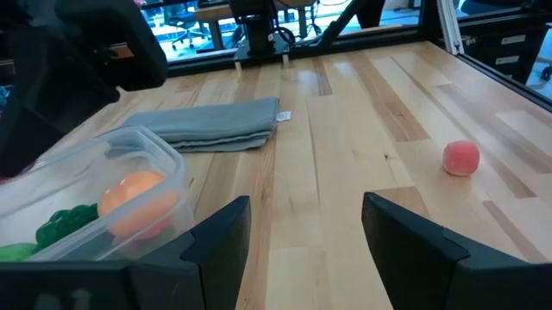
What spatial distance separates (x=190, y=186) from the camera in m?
0.31

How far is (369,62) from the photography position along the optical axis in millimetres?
549

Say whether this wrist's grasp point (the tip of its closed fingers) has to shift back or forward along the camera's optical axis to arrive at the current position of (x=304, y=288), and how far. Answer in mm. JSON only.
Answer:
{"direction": "forward", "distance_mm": 87}

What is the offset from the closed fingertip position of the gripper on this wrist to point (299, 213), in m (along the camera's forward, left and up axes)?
(0.145, -0.009, -0.032)

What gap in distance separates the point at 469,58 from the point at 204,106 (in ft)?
1.54

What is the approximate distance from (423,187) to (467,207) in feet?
0.13

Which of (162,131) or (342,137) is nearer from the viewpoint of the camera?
(342,137)

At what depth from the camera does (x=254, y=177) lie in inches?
12.07

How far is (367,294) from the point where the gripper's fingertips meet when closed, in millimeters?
117

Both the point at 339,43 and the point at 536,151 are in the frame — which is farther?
the point at 339,43

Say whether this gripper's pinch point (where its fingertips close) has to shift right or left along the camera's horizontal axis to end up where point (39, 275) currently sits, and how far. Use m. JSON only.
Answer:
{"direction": "left", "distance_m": 0.040}

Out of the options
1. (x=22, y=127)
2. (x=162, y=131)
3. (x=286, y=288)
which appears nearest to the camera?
(x=22, y=127)

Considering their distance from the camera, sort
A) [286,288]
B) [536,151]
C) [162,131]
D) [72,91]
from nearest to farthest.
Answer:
[72,91] → [286,288] → [536,151] → [162,131]

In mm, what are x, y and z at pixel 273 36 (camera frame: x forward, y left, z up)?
(664, 12, 290)

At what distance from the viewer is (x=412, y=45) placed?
1.971ft

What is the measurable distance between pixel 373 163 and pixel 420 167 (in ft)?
0.15

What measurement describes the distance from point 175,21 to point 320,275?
3912 millimetres

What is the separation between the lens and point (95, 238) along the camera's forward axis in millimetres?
158

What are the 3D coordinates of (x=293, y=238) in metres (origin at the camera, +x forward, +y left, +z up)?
(0.234, -0.012, -0.067)

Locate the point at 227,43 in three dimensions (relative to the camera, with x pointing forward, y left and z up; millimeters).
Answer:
(1901, 352, 783)

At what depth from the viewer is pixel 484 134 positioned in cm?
30.9

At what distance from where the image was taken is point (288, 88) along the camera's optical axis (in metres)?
0.50

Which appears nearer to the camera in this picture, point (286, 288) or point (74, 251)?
point (74, 251)

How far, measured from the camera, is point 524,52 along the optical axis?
0.59m

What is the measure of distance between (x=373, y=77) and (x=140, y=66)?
1.343 feet

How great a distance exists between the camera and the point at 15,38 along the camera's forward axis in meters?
0.15

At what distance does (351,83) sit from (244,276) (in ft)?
1.25
